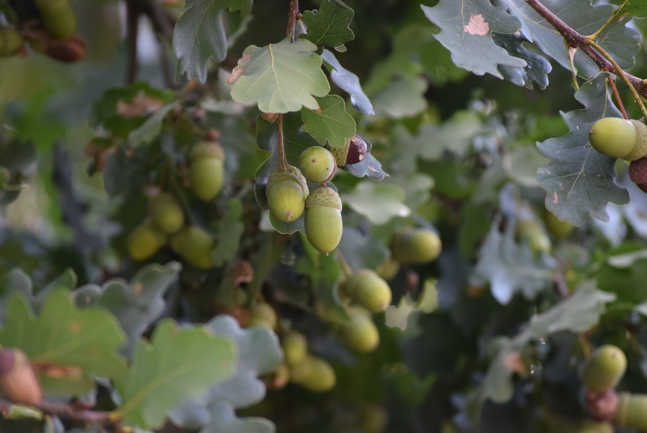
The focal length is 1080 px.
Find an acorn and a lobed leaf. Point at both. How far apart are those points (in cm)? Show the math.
Acorn: at (323, 218), depth ≈ 41.2 cm
Lobed leaf: at (581, 162), depth ≈ 43.3 cm
Gap across the image ≈ 10.6 cm
Depth gap = 43.3 - 41.2 = 2.1 cm
Total distance = √(gap across the image² + depth gap²) = √(10.6² + 2.1²) = 10.8 cm
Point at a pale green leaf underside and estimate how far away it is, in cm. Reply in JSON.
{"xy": [281, 77], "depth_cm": 39.8}
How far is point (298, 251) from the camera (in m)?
0.595
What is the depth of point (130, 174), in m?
0.613
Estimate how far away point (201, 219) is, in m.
0.619
